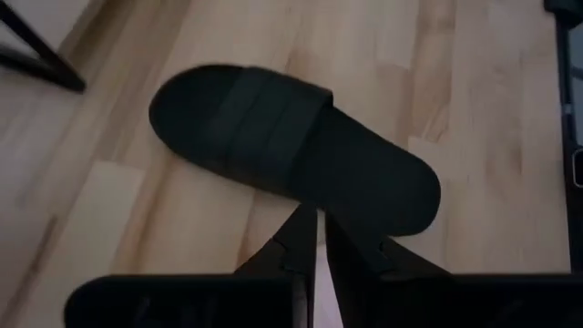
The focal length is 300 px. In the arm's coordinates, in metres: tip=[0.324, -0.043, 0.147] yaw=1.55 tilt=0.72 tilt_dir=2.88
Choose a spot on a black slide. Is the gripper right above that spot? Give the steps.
Black slide: at (291, 145)
Where the gripper would land: (269, 250)
Offset right in the picture ~ 0.007 m
Offset up in the picture ~ 0.067 m
Picture right, in the arm's axes = (cos(yaw), sin(yaw)) = (cos(1.55), sin(1.55)) = (0.021, 1.000)
Picture up, in the arm's axes = (-sin(yaw), cos(yaw)) = (-1.000, 0.021)
Move = offset right * picture right + offset up * picture up = 0.007 * (0.021, 1.000) + 0.067 * (-1.000, 0.021) = (-0.067, 0.008) m
New position = tip + move = (0.324, -0.043) + (-0.067, 0.008) = (0.257, -0.035) m
Distance to move = sqrt((-0.067)**2 + 0.008**2) = 0.067 m
Lined up (within 0.02 m)? 0.067 >= 0.02, so no
